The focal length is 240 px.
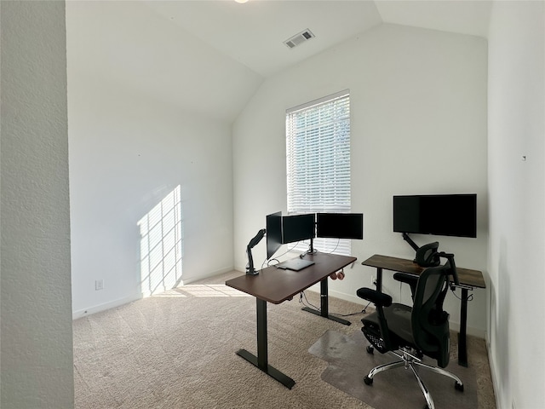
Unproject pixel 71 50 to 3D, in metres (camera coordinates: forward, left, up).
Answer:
(2.70, 2.25, 1.72)

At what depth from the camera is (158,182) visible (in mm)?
3744

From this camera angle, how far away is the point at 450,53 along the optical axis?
250 cm

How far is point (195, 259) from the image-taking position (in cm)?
423

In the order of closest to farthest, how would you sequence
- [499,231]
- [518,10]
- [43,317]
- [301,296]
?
[43,317], [518,10], [499,231], [301,296]

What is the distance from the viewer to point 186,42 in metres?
3.11

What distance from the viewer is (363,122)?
3.13 metres

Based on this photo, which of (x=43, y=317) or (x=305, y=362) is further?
(x=305, y=362)

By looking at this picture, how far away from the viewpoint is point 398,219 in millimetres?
2732

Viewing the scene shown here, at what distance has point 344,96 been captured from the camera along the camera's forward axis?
331 cm

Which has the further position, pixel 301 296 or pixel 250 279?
pixel 301 296

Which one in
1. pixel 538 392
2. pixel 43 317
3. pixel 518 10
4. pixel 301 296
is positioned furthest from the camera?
pixel 301 296

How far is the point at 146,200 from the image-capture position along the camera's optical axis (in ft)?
11.9

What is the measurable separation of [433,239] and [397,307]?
1.04 metres

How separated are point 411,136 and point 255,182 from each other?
2.53m

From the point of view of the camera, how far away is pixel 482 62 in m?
2.34

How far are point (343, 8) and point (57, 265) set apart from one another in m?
3.37

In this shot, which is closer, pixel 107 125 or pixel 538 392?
pixel 538 392

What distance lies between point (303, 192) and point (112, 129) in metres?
2.82

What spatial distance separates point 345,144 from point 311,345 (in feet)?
8.18

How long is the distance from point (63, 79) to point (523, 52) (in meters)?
1.85

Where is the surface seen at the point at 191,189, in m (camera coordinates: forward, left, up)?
(4.16, 1.40, 0.26)

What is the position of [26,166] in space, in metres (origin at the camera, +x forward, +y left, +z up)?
(0.62, 0.63, 0.10)
